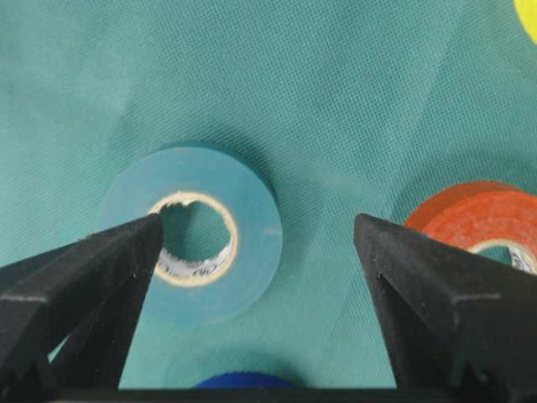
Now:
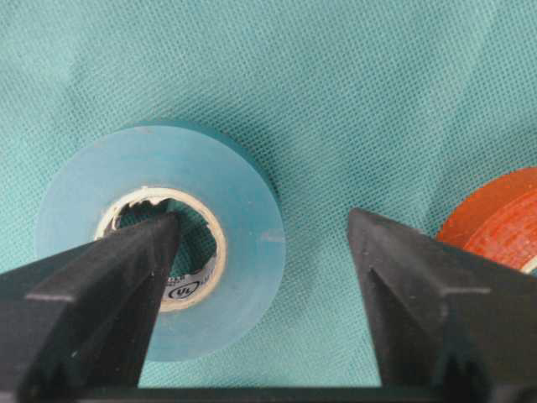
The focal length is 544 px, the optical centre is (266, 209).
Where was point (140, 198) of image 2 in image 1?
[175, 200]
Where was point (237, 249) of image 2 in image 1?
[246, 239]
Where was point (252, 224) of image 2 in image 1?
[257, 220]
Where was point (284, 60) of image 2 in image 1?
[283, 99]
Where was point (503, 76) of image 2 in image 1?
[446, 114]
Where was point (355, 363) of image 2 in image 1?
[335, 332]
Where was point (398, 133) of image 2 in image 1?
[369, 155]
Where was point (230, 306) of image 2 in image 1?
[240, 282]
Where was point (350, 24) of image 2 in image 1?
[332, 74]
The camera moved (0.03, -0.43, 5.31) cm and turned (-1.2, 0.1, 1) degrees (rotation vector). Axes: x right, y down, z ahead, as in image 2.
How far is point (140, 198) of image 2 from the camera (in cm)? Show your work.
Same point in image 1: (175, 200)
Lens distortion: small
With the camera's turn undone = (175, 200) rotated by (1.2, -0.1, -1) degrees = (174, 190)
Parallax in x = 174 - 140 = 34 px
Pixels from centre = 174 - 266 = -92 px
Depth = (focal length · move right - pixels from centre · move ahead) / parallax = (544 · 0.03 - (-92) · 5.31) / 34 = (16.32 - (-488.52)) / 34 = 504.84 / 34 = 14.8 cm
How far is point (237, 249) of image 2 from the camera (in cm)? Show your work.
Same point in image 1: (246, 239)
Lens distortion: small
With the camera's turn undone = (246, 239) rotated by (1.2, -0.1, -1) degrees = (245, 228)
Parallax in y = 228 - 249 = -21 px
Pixels from centre = 228 - 209 = 19 px
Depth = (focal length · move down - pixels from centre · move ahead) / parallax = (544 · (-0.43) - 19 · 5.31) / (-21) = (-233.92 - 100.89) / (-21) = -334.81 / (-21) = 15.9 cm
